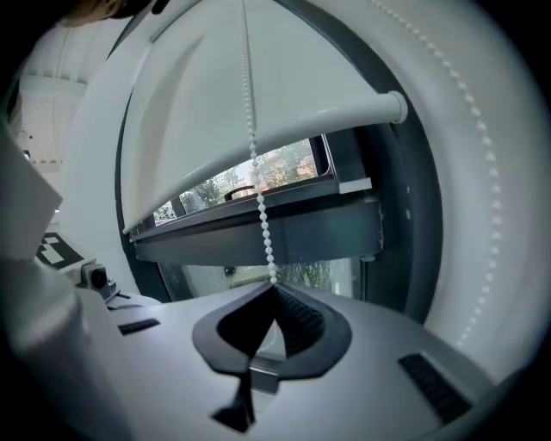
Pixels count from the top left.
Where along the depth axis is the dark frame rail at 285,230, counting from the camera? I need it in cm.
Approximately 15.7 centimetres.
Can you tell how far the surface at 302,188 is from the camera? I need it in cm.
13.1 centimetres from the camera.
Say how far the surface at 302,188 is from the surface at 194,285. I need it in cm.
The distance is about 68.6 centimetres.
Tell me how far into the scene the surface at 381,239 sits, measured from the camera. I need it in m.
Approximately 0.122 metres.
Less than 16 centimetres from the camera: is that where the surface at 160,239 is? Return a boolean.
false
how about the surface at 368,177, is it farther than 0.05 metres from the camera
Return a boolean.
true
